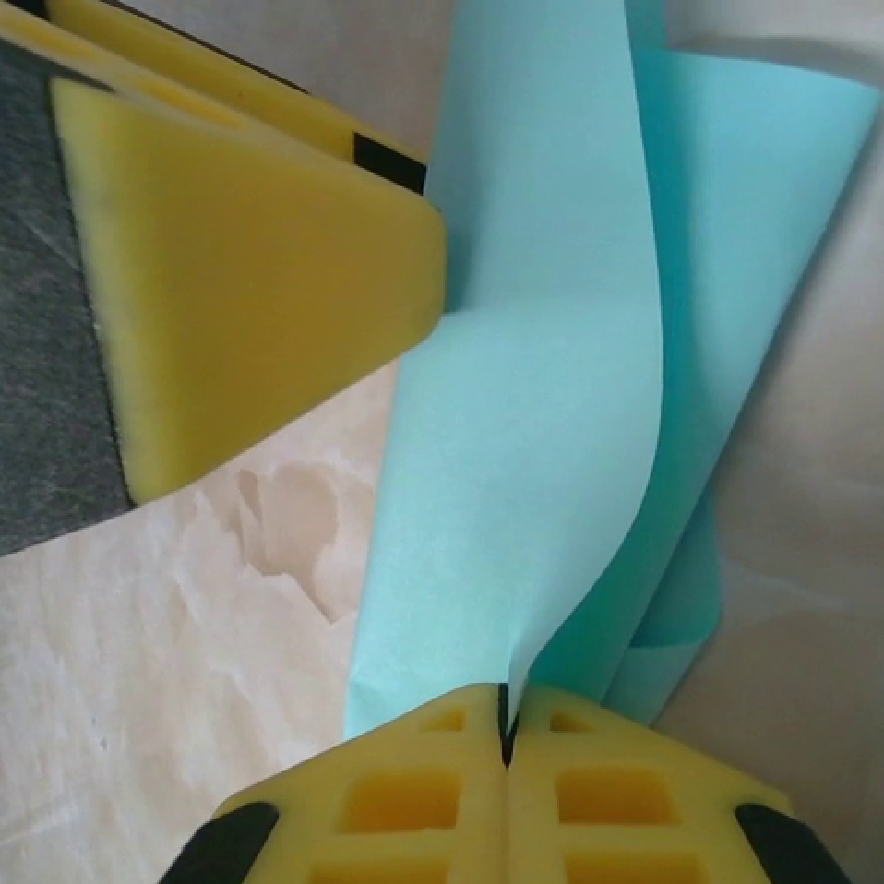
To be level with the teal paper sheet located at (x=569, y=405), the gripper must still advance 0.5 inches.
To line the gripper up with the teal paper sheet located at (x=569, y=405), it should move 0.3 inches right and 1.5 inches up.
